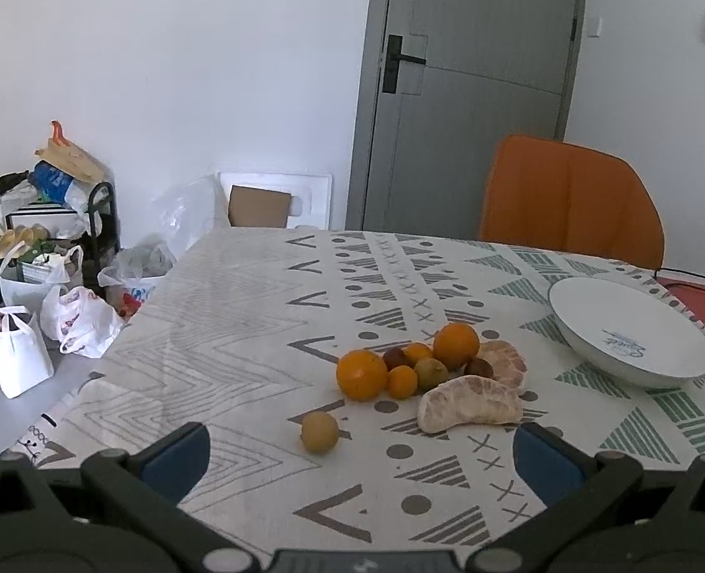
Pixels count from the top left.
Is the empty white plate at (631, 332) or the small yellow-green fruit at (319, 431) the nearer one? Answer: small yellow-green fruit
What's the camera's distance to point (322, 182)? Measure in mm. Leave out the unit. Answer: 1829
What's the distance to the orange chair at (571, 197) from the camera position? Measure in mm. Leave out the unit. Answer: 953
